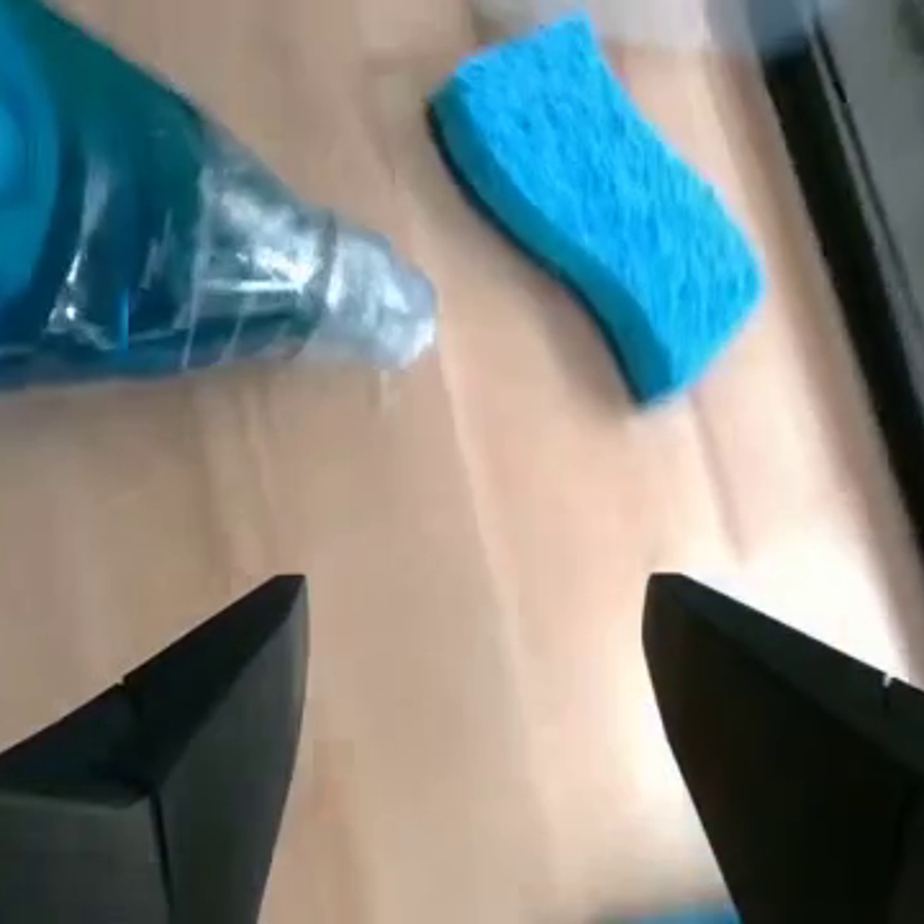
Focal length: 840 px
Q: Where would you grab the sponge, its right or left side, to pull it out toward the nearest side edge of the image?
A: Right
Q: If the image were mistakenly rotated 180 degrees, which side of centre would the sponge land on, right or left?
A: Left
